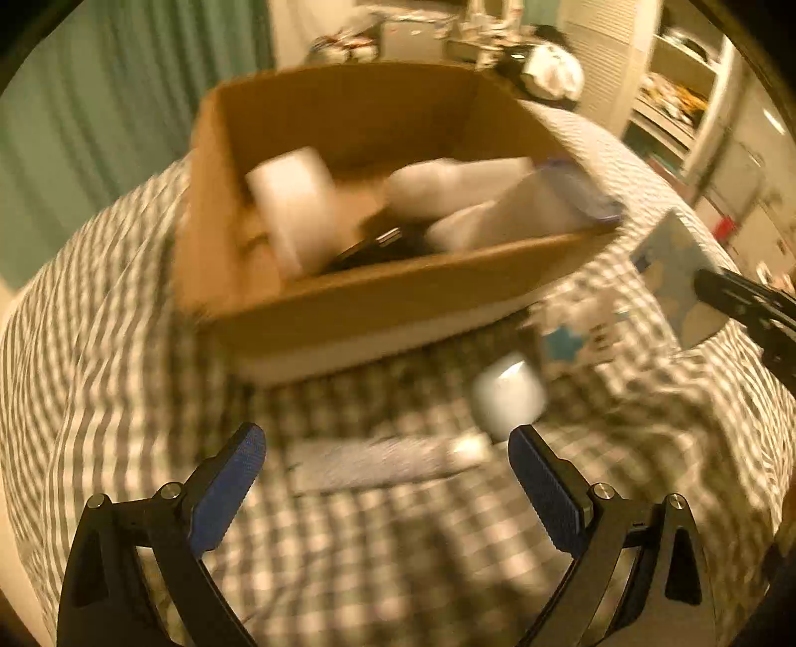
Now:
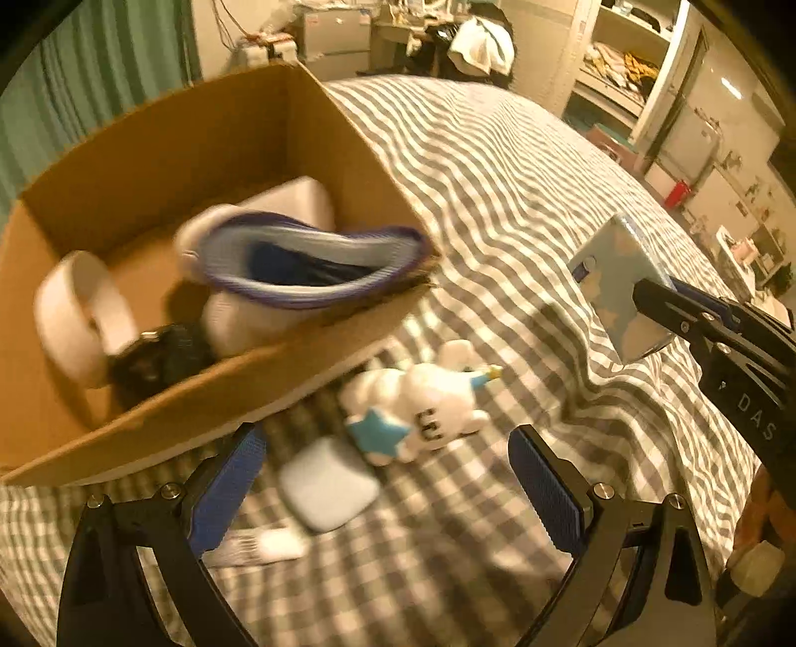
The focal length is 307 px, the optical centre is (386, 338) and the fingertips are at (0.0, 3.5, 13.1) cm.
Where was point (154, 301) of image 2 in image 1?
[349, 225]
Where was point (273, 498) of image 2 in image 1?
[462, 409]
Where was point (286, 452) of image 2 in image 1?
[476, 367]
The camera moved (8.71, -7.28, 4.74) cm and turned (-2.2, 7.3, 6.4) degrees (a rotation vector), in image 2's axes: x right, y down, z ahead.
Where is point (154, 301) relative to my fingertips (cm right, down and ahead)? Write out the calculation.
In image 1: (349, 225)
Lens distortion: too large to triangulate
Depth ~ 17.4 cm
Right of the camera ~ -16.7 cm
Down from the camera ~ -2.7 cm
From the fingertips = (right, down, depth) - fingertips = (-16.7, -2.7, 17.4) - (0.0, 3.5, 13.1) = (-16.7, -6.2, 4.3) cm
If I closed now, would that point be between the fingertips? no
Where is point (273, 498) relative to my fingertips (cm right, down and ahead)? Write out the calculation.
In image 1: (462, 409)
Lens distortion: too large to triangulate
Depth ~ 14.1 cm
Right of the camera ~ -6.1 cm
Down from the camera ~ 8.7 cm
From the fingertips = (right, down, depth) - fingertips = (-6.1, 8.7, 14.1) - (0.0, 3.5, 13.1) = (-6.1, 5.2, 1.0) cm
If I closed now, would that point be between the fingertips? no
